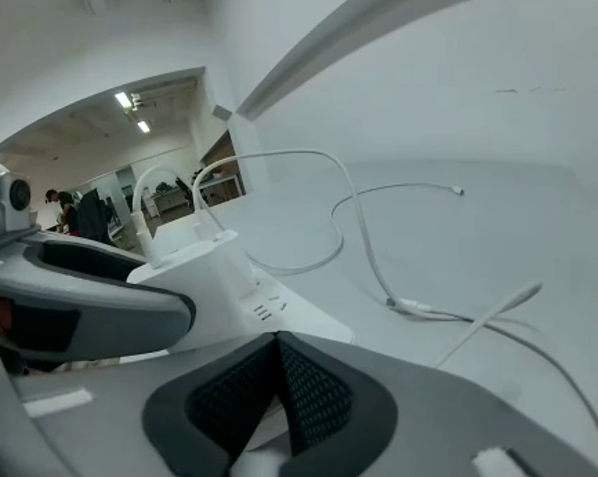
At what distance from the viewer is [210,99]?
2.143m

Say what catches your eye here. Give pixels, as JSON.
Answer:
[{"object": "power strip", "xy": [234, 284]}]

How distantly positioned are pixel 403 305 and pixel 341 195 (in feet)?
1.361

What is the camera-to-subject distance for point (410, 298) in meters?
0.168

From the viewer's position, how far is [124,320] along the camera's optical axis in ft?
0.213

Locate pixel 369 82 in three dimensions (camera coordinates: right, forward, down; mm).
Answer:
(363, 865, -775)

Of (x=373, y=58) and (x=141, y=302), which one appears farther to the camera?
(x=373, y=58)

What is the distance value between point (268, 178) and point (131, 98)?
3.610 m

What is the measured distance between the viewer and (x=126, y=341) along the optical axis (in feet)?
0.218

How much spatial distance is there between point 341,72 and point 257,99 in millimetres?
1187

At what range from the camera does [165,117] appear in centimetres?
448.0

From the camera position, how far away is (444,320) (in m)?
0.137

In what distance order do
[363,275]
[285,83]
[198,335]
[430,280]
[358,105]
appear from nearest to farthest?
[198,335], [430,280], [363,275], [358,105], [285,83]

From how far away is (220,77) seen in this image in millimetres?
1955

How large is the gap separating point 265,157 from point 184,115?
435.5cm

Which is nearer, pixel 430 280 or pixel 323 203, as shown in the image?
pixel 430 280

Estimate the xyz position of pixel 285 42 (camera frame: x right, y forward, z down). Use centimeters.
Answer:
(-6.4, 98.4, -121.3)

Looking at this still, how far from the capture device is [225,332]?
117 millimetres
